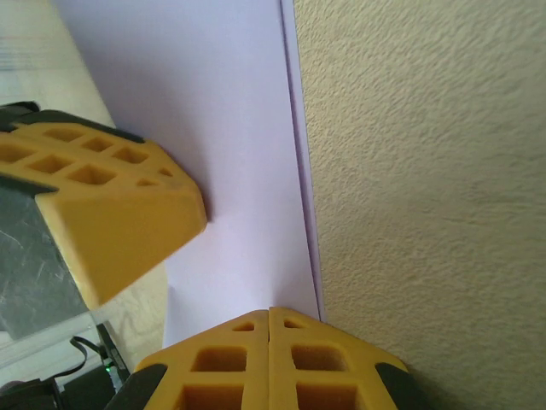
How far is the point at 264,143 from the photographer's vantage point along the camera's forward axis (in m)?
0.08

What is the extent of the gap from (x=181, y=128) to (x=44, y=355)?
0.78 m

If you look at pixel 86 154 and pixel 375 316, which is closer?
pixel 375 316

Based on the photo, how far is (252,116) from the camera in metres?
0.08

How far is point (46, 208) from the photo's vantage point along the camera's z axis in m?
0.08

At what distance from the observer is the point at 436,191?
4.9 cm

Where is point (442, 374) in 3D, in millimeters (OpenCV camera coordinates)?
(30, 30, 58)

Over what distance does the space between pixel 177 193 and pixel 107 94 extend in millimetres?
93

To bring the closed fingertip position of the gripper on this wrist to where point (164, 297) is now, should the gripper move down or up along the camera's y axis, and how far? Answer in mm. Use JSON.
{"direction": "down", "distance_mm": 19}

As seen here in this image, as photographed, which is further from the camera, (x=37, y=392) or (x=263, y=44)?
(x=37, y=392)

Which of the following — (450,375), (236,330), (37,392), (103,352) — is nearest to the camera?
(450,375)

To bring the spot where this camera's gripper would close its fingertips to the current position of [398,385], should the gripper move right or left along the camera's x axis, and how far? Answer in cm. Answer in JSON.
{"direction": "right", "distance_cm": 2.1}

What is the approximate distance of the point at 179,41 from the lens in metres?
0.09

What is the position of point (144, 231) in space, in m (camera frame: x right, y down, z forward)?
(-0.035, 0.008, 0.093)

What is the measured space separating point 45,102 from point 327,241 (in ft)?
1.18

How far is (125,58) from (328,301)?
11.6 centimetres

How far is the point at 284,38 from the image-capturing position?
0.208 feet

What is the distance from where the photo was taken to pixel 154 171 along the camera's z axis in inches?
4.07

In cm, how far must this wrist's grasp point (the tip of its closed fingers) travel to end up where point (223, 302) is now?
3.1

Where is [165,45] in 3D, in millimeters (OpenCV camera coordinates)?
(-31, -47, 100)

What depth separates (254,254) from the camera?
96 millimetres

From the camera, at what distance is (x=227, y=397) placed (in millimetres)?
60

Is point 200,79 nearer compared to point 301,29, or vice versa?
point 301,29

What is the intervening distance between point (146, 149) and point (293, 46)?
0.07m

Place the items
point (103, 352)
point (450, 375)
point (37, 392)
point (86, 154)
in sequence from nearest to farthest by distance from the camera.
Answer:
point (450, 375) < point (86, 154) < point (37, 392) < point (103, 352)

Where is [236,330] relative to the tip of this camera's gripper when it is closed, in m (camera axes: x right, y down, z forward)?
(-0.009, -0.005, -0.017)

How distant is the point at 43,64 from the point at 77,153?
0.758 ft
